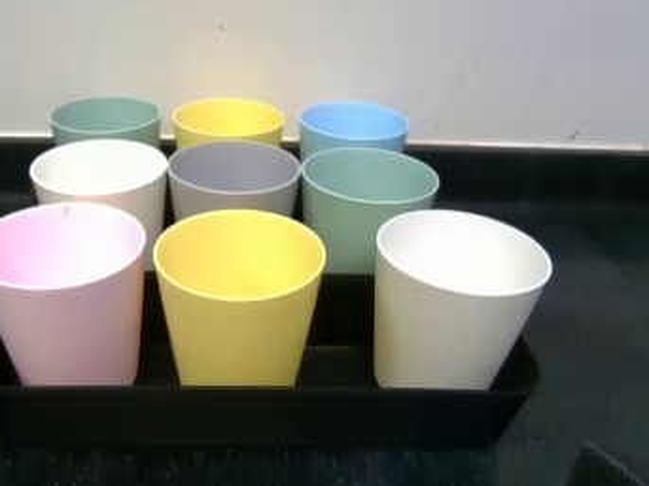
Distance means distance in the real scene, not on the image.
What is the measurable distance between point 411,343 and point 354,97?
0.256 meters

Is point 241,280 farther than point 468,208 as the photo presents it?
No

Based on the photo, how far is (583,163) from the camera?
0.528 m

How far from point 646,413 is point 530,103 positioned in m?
0.261

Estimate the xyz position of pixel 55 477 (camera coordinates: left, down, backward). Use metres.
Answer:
(0.119, 0.104, -0.254)

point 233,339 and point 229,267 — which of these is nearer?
point 233,339

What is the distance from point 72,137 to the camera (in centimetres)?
37.4

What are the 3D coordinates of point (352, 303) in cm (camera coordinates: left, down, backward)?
(-1.4, 3.3, -33.4)

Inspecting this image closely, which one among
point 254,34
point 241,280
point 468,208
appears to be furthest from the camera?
point 468,208

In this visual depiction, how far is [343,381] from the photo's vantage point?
1.073 ft

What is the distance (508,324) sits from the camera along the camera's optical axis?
0.268 m

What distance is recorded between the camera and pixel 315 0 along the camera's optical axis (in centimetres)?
44.3

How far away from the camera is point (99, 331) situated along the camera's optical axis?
249mm

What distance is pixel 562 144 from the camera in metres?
0.528

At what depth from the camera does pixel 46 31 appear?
0.426 m

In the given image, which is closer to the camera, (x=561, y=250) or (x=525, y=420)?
(x=525, y=420)

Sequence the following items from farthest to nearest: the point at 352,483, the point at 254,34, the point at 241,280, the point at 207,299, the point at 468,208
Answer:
1. the point at 468,208
2. the point at 254,34
3. the point at 241,280
4. the point at 352,483
5. the point at 207,299

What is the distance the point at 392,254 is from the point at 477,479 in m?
0.111

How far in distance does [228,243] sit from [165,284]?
2.15 inches

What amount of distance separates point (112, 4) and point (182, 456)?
12.48 inches

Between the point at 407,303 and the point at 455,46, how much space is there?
0.273 metres

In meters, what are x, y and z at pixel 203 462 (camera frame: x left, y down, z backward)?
(0.056, 0.101, -0.272)

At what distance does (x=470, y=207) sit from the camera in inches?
20.16
